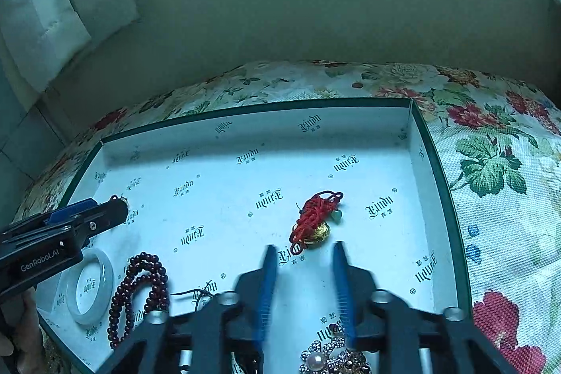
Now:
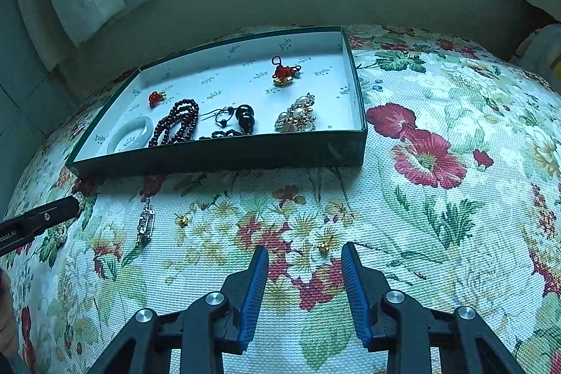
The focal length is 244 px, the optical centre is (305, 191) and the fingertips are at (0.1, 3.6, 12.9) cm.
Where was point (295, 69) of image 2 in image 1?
[333, 202]
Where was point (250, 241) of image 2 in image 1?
out of view
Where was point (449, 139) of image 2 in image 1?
[547, 351]
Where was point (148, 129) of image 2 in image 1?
[107, 277]
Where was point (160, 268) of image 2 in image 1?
out of view
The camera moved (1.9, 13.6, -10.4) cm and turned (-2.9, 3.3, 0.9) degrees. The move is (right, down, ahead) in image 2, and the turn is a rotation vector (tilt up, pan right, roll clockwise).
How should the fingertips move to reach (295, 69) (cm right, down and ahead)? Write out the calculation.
Match in image 1: (333, 202)
Lens distortion: too large to triangulate
Depth ≈ 24.8 cm
Right of the camera ≈ -1.2 cm
Down from the camera ≈ -13.5 cm
From the fingertips = (right, down, depth) − fingertips = (-1.2, -13.5, 24.8) − (0.1, 3.6, 12.9) = (-1.3, -17.1, 11.9) cm
Is that point where the fingertips would close? no
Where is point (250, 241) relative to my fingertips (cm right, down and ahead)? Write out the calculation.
Match in image 1: out of view, so can't triangulate
Depth ≈ 15.0 cm
Right of the camera ≈ -3.5 cm
Down from the camera ≈ 3.2 cm
From the fingertips = (right, down, depth) − fingertips = (-3.5, 3.2, 15.0) − (0.1, 3.6, 12.9) = (-3.6, -0.4, 2.1) cm
Is that point where the fingertips would close? no
